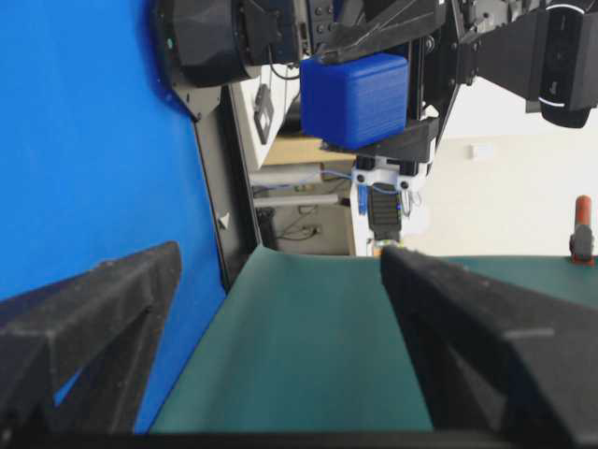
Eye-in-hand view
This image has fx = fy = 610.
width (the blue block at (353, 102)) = 5.3 centimetres
